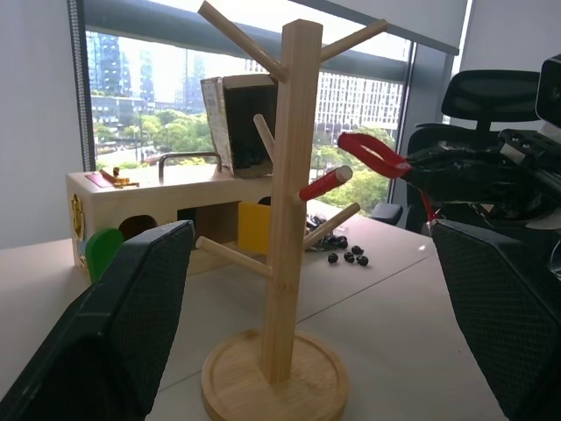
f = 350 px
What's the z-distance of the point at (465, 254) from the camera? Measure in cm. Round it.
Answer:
Approximately 8 cm.
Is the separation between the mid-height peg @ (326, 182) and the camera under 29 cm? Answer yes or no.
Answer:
Yes.
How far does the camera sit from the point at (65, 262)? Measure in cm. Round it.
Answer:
Approximately 49 cm.
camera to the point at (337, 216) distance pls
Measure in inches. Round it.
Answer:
Approximately 11 in.
